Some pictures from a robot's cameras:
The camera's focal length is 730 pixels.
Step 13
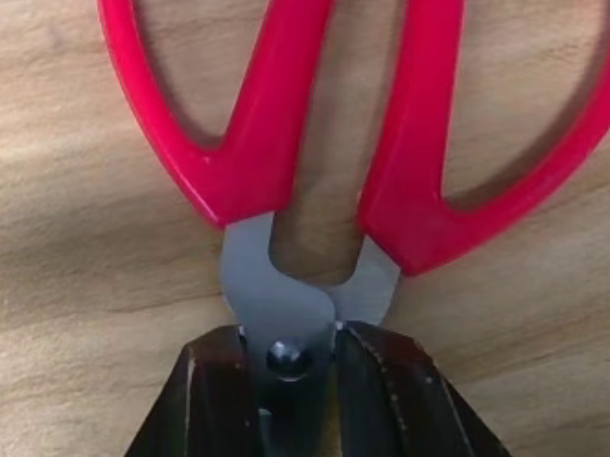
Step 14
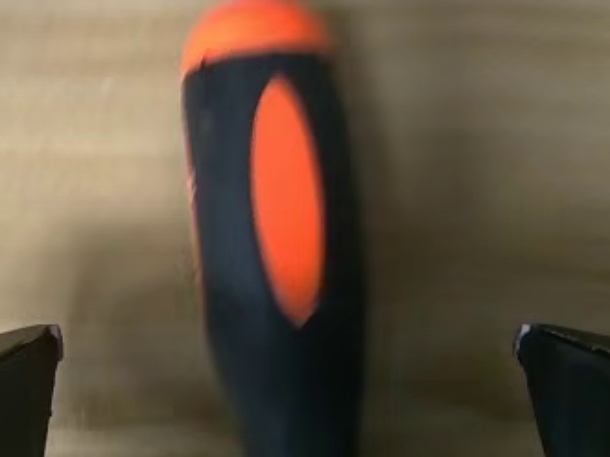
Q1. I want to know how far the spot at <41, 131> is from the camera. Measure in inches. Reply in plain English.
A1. Maybe 4.8 inches.

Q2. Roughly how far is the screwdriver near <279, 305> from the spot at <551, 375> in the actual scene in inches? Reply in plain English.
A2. Approximately 1.4 inches.

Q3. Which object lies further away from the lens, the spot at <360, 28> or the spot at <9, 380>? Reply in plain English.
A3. Farther: the spot at <360, 28>

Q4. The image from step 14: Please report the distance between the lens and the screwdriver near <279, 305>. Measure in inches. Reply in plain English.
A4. Depth: 3.8 inches.

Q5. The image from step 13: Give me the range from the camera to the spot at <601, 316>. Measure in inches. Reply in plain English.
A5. Roughly 4.6 inches from the viewpoint.

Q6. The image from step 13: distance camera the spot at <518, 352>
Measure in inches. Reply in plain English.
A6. 4.5 inches.

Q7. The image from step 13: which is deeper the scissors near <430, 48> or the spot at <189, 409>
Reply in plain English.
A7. The more distant is the scissors near <430, 48>.

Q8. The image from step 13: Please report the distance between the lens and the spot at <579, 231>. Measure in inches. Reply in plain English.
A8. I'd estimate 4.7 inches.

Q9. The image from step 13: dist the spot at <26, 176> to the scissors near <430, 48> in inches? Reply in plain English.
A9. Estimated: 2.6 inches.

